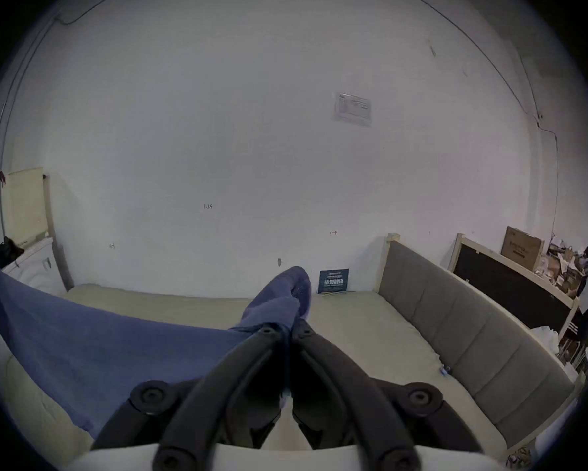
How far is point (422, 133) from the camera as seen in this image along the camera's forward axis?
851mm

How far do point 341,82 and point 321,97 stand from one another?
15.0 centimetres

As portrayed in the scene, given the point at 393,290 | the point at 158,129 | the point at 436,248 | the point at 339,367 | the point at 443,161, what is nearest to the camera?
the point at 339,367

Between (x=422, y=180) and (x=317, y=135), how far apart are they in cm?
69.8

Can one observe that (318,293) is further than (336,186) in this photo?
Yes

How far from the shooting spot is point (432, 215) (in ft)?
3.38

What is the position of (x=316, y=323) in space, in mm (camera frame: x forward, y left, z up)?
(750, -100, -378)

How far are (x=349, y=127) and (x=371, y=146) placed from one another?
0.491 ft

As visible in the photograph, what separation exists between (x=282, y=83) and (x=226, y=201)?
1.988 feet

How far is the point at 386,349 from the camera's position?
57.4 cm

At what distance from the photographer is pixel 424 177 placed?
936mm

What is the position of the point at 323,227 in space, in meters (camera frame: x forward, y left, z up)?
(0.915, -0.143, 0.038)

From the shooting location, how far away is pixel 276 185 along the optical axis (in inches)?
32.16

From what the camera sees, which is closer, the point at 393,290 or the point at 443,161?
the point at 393,290

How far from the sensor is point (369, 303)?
0.88 metres

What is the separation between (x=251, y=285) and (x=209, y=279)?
224 millimetres

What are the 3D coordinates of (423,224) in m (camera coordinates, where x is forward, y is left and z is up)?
(1.032, -0.839, 0.075)

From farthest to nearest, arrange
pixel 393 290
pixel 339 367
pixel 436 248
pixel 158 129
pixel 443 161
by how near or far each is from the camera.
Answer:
pixel 436 248, pixel 443 161, pixel 393 290, pixel 158 129, pixel 339 367

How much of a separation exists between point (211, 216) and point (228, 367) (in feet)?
2.73

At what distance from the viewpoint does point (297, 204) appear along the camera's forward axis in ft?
2.82

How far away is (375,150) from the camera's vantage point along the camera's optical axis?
33.24 inches

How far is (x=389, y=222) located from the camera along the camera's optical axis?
38.45 inches

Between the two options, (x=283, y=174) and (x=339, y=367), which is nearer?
(x=339, y=367)
